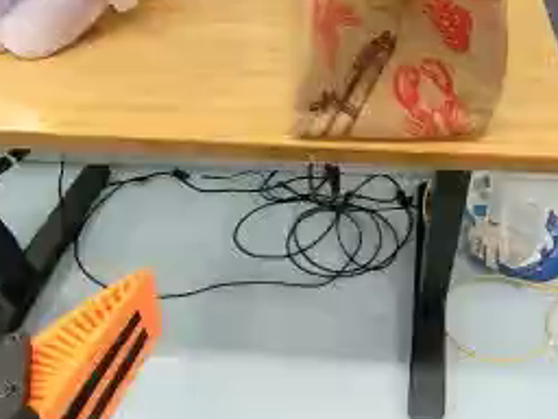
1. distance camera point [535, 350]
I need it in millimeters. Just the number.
1023
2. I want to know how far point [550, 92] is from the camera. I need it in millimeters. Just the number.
473
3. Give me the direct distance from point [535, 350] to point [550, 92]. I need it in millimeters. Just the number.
735
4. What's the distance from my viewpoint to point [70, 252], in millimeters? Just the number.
1325
